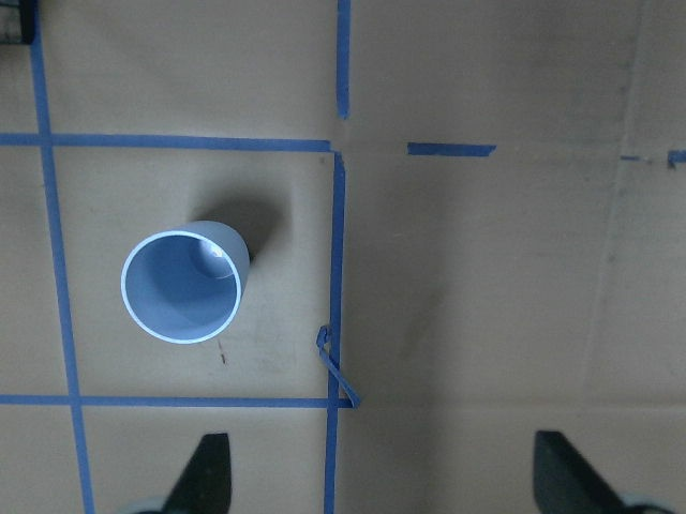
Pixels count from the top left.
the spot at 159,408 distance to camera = 46.6 centimetres
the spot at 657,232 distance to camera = 43.5 centimetres
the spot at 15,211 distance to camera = 41.4 centimetres
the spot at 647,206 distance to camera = 42.9 centimetres
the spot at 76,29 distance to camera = 38.1 centimetres
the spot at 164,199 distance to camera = 41.6 centimetres
